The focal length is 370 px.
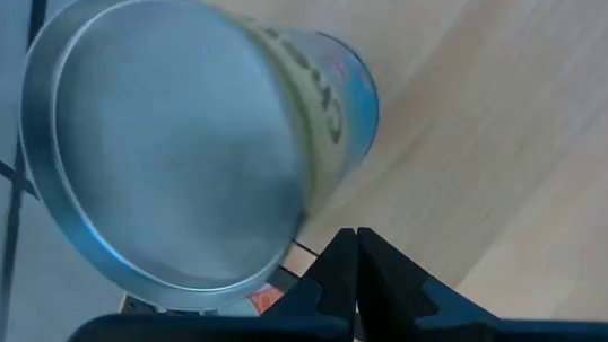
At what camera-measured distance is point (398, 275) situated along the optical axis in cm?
7.3

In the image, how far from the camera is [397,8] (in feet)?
0.469

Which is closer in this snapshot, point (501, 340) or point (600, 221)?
point (501, 340)

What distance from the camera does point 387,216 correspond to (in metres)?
0.167

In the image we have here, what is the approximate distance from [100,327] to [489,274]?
0.332 metres

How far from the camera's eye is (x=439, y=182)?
155 millimetres

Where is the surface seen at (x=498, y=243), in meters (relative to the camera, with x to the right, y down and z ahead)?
(0.162, 0.060, 0.296)

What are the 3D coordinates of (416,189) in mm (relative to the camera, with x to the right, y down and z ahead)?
(50, 8, 159)

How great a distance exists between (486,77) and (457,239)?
0.070m

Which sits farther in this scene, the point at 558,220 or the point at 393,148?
the point at 558,220

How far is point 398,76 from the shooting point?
5.88 inches

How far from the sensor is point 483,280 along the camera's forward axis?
30.8 cm

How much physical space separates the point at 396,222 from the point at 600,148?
7.78 inches

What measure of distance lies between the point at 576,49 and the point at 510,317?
0.264 m

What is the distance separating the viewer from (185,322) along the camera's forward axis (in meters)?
0.035

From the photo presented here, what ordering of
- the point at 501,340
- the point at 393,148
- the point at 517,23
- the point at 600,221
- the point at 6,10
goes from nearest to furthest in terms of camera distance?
1. the point at 501,340
2. the point at 517,23
3. the point at 393,148
4. the point at 600,221
5. the point at 6,10

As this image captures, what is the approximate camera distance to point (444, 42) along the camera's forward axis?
14.0 cm

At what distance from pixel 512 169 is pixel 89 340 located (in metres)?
0.152

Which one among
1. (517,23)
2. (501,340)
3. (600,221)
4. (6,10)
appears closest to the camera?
(501,340)

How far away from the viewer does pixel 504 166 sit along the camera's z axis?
144mm

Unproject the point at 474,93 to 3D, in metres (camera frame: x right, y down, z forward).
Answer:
(0.067, -0.031, 0.141)

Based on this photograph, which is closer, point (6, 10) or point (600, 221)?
point (600, 221)

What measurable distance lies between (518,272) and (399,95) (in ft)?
0.764
